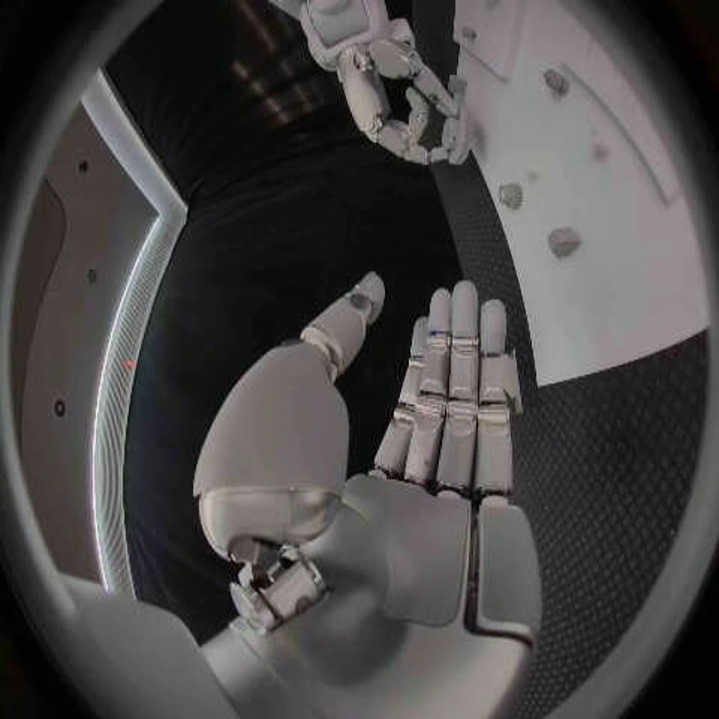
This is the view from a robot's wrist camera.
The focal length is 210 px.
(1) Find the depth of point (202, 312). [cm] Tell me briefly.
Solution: Point (202, 312) appears at a camera distance of 90.0 centimeters.
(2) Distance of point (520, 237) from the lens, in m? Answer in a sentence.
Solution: In this image, the depth of point (520, 237) is roughly 0.158 meters.
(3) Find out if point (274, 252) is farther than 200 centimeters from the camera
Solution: No.
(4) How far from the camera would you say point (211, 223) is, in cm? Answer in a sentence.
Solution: In this image, the depth of point (211, 223) is roughly 115.4 centimeters.
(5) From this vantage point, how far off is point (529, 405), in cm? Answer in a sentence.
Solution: From the viewpoint of this photo, point (529, 405) is 16.8 centimeters away.
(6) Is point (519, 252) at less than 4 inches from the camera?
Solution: No.
